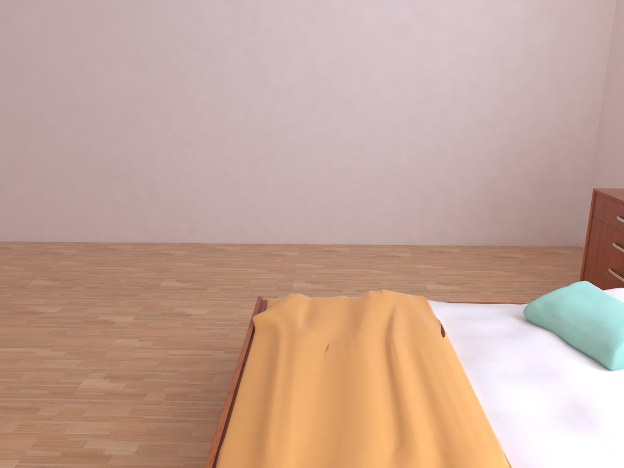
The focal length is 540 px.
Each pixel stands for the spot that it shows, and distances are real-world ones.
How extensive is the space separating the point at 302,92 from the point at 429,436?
2893 mm

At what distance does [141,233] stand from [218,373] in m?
2.12

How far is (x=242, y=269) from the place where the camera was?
141 inches

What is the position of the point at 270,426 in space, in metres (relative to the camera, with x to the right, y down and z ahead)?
(-0.11, 0.51, 1.43)

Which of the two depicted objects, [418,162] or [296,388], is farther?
[418,162]

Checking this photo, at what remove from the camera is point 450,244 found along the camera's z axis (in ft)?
13.5

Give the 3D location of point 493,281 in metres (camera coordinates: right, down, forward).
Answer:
(1.13, 0.30, 3.37)

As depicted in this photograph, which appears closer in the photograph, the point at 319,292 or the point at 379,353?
the point at 379,353

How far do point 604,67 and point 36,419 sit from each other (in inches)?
155

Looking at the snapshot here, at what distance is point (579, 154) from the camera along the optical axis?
3.89 m

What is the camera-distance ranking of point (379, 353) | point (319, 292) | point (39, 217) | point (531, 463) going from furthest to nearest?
point (39, 217) > point (319, 292) > point (379, 353) > point (531, 463)

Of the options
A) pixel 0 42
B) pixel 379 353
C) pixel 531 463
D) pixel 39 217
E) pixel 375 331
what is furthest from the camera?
pixel 39 217

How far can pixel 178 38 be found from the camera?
12.3 feet

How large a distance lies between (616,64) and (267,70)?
2350 mm

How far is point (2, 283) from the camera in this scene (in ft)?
10.9

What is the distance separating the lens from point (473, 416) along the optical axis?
1.46m

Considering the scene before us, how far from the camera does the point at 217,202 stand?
4.06 metres

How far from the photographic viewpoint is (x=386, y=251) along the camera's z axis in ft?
12.9

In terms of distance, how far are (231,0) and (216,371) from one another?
255cm

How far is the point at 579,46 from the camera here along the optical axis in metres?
3.69

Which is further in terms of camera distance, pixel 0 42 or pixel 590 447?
pixel 0 42

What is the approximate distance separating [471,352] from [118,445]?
1265 mm

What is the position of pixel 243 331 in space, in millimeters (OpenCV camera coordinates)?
(-344, 487, 2710)
